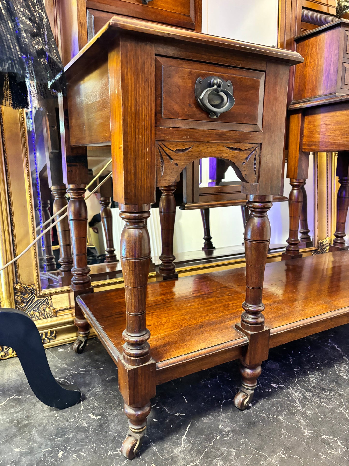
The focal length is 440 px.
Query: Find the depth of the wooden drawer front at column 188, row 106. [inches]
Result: roughly 33.5 inches
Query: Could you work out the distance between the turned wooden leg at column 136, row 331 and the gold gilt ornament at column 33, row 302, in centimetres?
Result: roughly 52.5 centimetres
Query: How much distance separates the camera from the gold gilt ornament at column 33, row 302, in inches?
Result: roughly 49.9 inches
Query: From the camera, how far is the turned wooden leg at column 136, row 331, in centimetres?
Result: roughly 86.1 centimetres
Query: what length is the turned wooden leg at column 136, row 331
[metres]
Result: roughly 0.470 metres
